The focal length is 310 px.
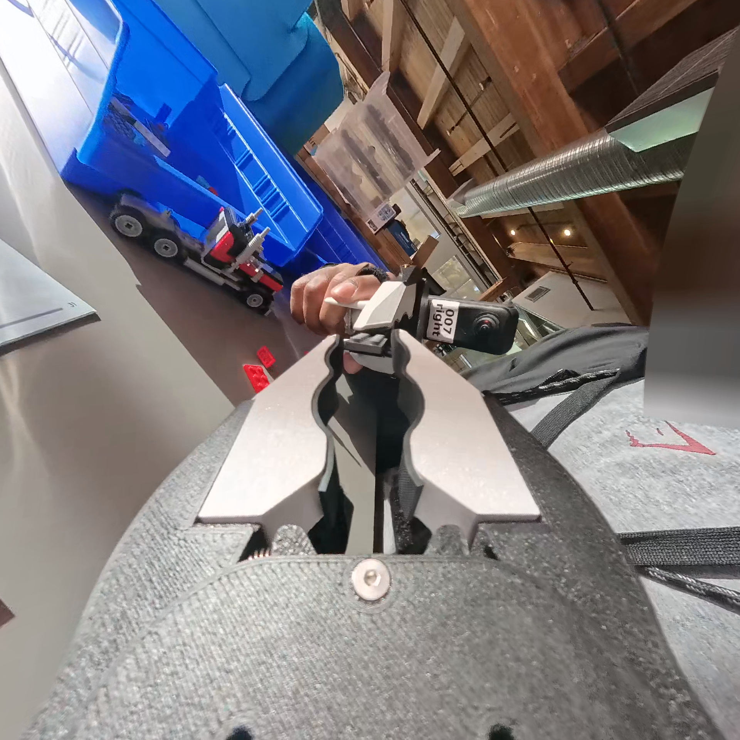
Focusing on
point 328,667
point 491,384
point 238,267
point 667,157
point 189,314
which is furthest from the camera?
point 667,157

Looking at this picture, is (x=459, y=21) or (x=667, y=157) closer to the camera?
(x=667, y=157)

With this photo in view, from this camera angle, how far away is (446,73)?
4175 mm

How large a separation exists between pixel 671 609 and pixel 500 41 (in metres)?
4.275

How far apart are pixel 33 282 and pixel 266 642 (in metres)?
0.193

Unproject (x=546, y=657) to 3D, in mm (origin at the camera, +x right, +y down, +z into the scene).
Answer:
(24, 39, 42)

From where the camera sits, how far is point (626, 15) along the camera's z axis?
215.2 cm

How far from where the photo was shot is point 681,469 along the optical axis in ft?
0.560

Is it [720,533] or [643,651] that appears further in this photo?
[720,533]

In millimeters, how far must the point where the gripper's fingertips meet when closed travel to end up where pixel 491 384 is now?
247

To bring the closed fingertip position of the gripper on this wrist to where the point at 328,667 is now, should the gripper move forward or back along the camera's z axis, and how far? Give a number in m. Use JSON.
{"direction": "back", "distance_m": 0.111}

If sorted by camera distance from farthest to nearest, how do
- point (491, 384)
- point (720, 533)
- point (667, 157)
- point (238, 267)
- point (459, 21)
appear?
point (459, 21) → point (667, 157) → point (491, 384) → point (238, 267) → point (720, 533)

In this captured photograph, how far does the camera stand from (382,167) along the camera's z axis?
1.629 meters

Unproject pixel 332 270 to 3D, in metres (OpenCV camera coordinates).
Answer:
(-0.033, -0.089, 0.278)

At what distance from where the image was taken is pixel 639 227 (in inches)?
134.74

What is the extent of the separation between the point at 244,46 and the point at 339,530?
2.265ft

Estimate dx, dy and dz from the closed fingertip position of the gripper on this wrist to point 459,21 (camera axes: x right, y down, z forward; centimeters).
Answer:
(86.6, -334.4, 283.7)

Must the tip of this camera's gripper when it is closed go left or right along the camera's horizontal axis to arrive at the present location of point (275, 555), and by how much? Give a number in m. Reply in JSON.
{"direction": "left", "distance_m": 0.017}

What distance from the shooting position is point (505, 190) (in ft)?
12.876

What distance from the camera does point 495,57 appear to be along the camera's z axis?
2922 millimetres

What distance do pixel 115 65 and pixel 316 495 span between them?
25.7 centimetres

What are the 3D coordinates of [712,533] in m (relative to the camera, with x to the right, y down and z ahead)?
(0.156, 0.074, 0.141)

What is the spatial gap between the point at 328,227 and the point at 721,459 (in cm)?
62.5

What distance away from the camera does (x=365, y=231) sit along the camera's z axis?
161.9 centimetres

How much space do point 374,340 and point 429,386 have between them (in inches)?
3.06

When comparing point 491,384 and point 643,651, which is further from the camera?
point 491,384

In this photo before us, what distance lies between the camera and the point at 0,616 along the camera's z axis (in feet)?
0.271
